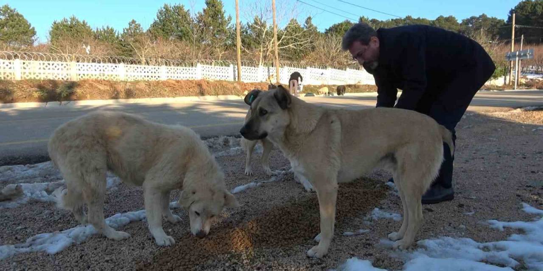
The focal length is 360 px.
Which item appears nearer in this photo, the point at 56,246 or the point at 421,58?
the point at 56,246

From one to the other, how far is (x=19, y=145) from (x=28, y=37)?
2077 inches

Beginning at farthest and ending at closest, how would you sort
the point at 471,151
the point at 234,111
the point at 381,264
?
1. the point at 234,111
2. the point at 471,151
3. the point at 381,264

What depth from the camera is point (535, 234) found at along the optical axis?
11.2 ft

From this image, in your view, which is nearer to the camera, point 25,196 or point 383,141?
point 383,141

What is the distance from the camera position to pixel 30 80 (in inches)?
798

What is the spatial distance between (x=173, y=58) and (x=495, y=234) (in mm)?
36725

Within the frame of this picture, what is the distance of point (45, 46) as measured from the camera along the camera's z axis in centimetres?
4078

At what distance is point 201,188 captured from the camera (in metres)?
3.48

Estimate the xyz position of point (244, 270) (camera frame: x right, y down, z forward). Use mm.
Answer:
(-209, 1063, 2852)

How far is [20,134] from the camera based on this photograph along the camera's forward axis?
8.53 metres

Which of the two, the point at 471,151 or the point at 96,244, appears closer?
the point at 96,244

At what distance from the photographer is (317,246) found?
316 cm

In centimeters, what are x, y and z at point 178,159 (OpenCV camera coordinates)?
(-92, 23, 359)

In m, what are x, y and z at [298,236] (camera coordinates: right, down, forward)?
(0.26, 0.98, 3.49)

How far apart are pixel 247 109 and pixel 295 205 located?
11769 millimetres

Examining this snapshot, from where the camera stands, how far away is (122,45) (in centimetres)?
4638

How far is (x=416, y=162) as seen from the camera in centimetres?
330

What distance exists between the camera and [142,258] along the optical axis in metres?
3.07

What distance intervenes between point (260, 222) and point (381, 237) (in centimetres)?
119

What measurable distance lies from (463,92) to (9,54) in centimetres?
2613

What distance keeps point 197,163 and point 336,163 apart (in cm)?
137

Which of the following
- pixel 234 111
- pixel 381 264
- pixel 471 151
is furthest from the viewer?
pixel 234 111
